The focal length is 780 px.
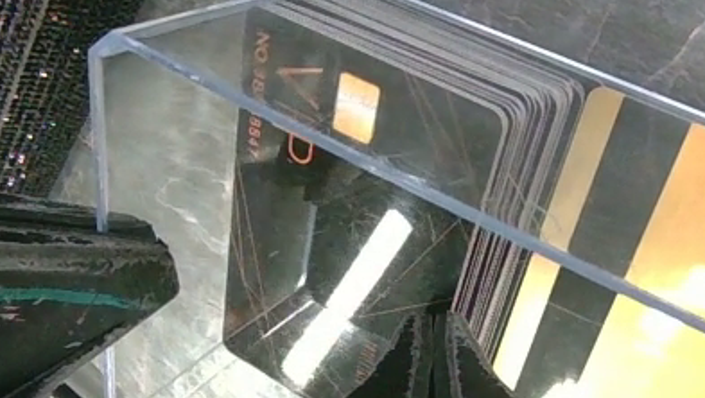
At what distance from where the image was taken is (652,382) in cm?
15.5

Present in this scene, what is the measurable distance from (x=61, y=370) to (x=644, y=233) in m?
0.109

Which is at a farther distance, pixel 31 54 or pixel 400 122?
pixel 31 54

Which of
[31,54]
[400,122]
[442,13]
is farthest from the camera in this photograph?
[31,54]

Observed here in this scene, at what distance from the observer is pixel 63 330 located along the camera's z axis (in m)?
0.136

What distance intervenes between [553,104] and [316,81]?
0.042 metres

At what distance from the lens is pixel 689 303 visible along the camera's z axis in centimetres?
14.3

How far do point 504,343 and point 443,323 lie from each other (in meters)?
0.044

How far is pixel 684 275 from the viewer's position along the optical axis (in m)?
0.142

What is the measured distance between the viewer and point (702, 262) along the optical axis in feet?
0.459

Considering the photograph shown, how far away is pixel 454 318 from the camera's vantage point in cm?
13.7

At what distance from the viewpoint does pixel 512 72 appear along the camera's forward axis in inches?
5.44

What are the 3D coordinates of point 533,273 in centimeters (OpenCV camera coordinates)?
(3.9, 1.6, 16.1)

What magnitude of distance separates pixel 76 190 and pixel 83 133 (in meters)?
0.021

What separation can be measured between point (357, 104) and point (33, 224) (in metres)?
0.056

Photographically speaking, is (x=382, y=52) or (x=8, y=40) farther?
(x=8, y=40)

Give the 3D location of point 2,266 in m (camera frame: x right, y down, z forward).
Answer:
(-0.050, 0.010, 0.119)

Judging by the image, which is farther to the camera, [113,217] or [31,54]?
[31,54]

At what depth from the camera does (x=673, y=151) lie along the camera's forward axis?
5.26 inches

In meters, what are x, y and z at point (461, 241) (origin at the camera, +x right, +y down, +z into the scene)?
(0.022, 0.008, 0.152)

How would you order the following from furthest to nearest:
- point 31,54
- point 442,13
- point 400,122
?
point 31,54 → point 442,13 → point 400,122

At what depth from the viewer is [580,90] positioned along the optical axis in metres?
0.139
